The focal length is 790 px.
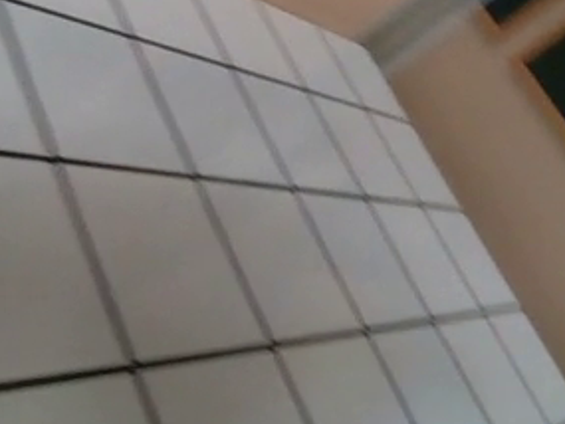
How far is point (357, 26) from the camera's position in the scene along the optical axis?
83.2cm

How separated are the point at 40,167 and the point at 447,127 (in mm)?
578

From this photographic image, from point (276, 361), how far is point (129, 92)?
163mm

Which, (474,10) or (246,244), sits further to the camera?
(474,10)

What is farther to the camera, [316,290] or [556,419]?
[556,419]

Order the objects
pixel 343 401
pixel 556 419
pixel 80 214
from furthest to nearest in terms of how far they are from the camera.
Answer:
pixel 556 419 > pixel 343 401 > pixel 80 214

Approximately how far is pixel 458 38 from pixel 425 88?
0.198 ft

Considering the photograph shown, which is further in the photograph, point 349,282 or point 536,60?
point 536,60

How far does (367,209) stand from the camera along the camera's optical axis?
22.99 inches

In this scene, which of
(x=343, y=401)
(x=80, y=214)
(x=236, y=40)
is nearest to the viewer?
(x=80, y=214)

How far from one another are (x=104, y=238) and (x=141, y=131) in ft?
0.289

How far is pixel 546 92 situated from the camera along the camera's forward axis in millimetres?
790

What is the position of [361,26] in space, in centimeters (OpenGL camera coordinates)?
(8.2, 19.5, -83.8)

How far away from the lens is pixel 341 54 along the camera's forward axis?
0.746 metres

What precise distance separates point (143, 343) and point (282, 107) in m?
0.285

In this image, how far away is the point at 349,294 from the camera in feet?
1.607

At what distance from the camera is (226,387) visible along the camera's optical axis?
349 mm

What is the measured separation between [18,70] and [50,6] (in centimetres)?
6.8

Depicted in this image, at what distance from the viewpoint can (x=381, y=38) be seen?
2.802 ft

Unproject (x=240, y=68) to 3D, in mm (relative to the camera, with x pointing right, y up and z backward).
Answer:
(-30, 101, -552)

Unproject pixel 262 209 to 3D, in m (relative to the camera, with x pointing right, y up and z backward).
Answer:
(-0.012, 0.002, -0.465)

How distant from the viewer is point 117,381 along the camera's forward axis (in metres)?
0.300

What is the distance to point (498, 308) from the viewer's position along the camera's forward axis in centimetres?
68.1
